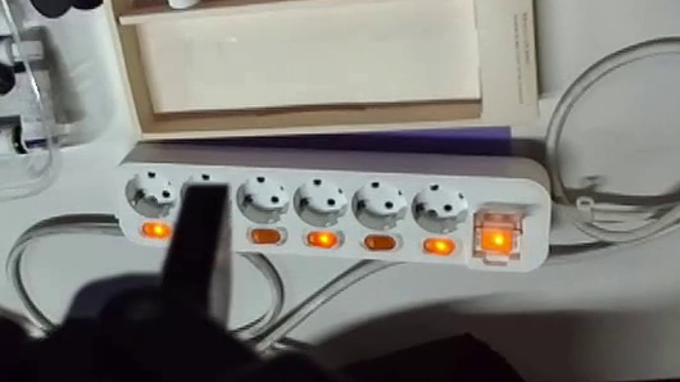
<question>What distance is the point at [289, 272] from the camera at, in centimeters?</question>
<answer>74.9 cm</answer>
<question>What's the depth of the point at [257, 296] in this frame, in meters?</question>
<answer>0.764 m</answer>
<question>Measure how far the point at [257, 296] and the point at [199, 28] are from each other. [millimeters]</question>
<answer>229 mm</answer>
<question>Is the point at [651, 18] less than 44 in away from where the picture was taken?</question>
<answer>yep</answer>
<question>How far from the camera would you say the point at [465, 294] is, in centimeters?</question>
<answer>73.7 cm</answer>
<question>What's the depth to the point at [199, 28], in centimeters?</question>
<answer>65.9 cm</answer>
